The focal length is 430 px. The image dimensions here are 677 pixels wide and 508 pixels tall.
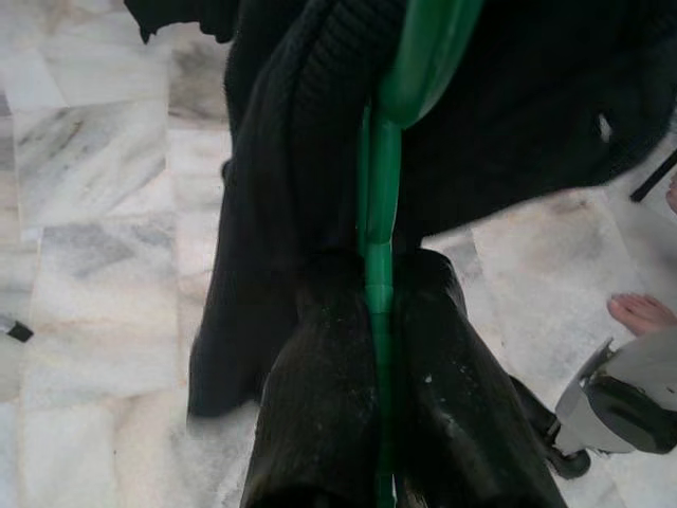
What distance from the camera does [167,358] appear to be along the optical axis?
746mm

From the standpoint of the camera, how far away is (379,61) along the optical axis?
0.203 feet

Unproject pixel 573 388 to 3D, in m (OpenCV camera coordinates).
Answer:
(0.235, 0.131, 0.411)

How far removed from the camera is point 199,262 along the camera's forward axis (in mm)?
819

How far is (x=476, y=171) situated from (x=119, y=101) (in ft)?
3.533

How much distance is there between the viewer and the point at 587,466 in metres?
0.661

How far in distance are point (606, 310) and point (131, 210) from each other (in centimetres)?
96.5

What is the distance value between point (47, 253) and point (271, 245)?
90.5 centimetres

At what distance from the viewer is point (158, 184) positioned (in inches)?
34.70

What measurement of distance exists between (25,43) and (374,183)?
1.316 metres

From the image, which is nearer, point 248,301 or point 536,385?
point 248,301

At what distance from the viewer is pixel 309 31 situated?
61mm

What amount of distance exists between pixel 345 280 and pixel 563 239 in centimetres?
91.9

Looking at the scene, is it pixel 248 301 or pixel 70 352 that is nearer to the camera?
pixel 248 301

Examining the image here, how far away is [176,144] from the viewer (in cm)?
92.0

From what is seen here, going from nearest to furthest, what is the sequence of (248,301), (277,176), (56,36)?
(277,176), (248,301), (56,36)

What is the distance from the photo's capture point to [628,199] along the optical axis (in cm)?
90.4

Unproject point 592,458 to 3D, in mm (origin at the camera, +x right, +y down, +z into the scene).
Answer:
(432, 340, 698)

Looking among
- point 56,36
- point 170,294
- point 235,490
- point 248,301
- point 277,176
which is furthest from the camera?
point 56,36

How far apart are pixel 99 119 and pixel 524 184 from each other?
42.07 inches

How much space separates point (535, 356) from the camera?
2.544ft

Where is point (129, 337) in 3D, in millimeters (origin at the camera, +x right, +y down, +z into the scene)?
(-371, 147, 758)

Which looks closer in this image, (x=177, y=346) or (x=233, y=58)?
(x=233, y=58)
